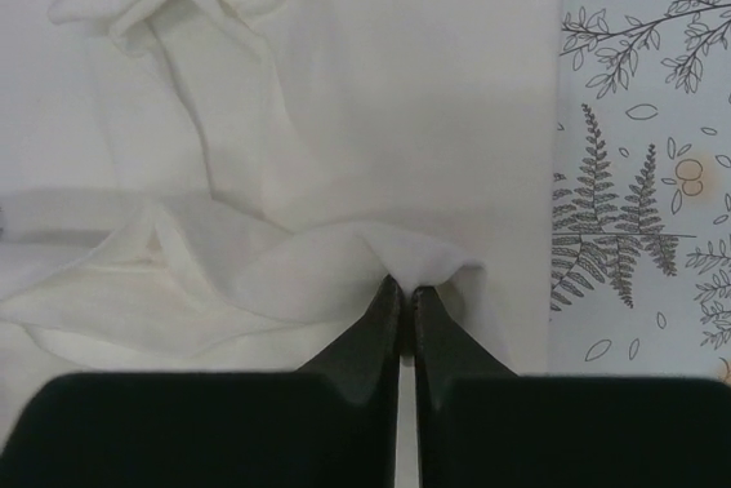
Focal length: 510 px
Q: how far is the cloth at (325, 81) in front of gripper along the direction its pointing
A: The cloth at (325, 81): 80mm.
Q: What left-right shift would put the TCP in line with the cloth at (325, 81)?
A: Best guess: 32mm to the left.
